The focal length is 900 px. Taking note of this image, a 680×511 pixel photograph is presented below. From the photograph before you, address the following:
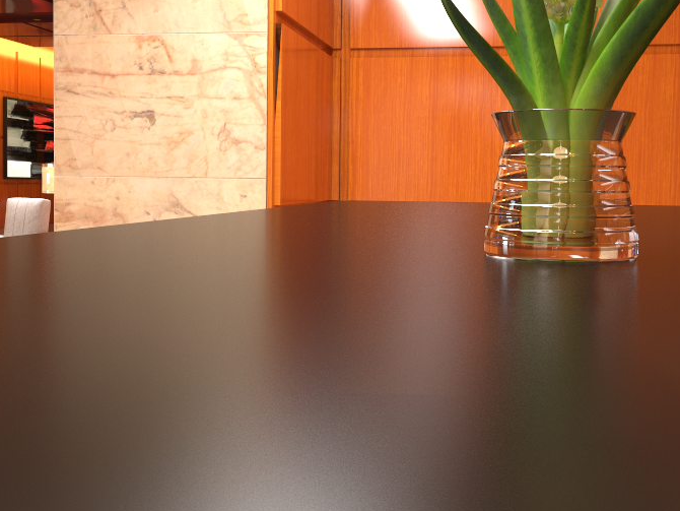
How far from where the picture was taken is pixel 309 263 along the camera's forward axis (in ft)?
1.84

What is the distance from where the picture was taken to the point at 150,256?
1.96ft

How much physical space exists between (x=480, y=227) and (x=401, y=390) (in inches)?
32.2

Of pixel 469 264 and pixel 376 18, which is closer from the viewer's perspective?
pixel 469 264

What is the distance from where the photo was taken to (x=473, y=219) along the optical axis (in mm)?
1213

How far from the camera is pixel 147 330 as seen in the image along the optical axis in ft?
1.02

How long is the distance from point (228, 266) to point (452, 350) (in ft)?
0.91

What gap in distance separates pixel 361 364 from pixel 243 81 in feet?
11.5

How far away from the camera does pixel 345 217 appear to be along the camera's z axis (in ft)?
4.03

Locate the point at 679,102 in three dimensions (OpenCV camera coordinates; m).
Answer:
(1.68, -0.76, 4.41)

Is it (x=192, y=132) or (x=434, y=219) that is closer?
(x=434, y=219)

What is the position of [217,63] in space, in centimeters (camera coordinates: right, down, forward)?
(-50, -79, 368)

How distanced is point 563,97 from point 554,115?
3cm

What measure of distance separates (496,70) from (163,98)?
330cm

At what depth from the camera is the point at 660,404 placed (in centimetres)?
21

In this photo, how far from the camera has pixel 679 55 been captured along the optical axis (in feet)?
14.4

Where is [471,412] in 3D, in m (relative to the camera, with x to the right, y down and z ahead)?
(0.03, 0.04, 0.20)

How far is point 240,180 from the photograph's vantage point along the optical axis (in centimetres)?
371

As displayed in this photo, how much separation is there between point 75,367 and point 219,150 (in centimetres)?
352

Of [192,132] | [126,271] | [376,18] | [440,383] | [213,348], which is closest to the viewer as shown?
[440,383]

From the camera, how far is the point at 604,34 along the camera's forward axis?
0.60 meters

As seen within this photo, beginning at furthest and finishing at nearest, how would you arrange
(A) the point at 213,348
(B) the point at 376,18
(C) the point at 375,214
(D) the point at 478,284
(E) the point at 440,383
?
1. (B) the point at 376,18
2. (C) the point at 375,214
3. (D) the point at 478,284
4. (A) the point at 213,348
5. (E) the point at 440,383

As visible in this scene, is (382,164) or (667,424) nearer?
(667,424)
